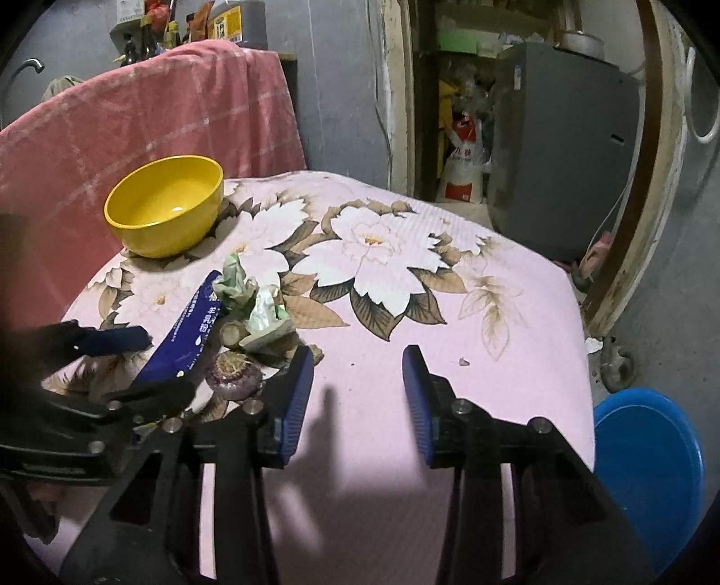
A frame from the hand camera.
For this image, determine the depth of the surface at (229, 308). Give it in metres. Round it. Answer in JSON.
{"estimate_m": 0.17}
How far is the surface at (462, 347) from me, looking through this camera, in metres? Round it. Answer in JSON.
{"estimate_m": 0.15}
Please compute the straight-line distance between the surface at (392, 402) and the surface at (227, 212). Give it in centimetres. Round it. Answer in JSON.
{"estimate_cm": 27}
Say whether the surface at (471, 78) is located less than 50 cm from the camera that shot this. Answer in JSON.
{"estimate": false}
